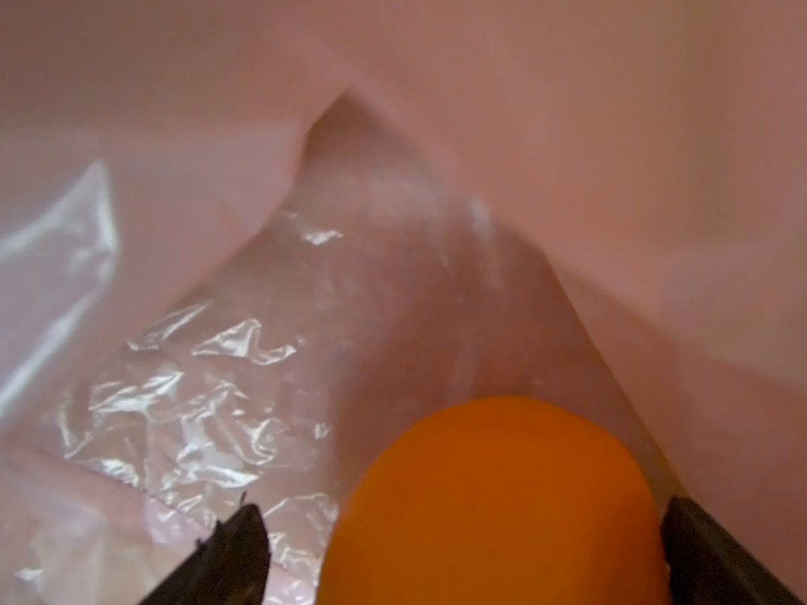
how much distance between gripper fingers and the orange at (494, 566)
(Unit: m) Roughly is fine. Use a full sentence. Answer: Measured at the fingertips, my distance to the orange at (494, 566) is 0.02m.
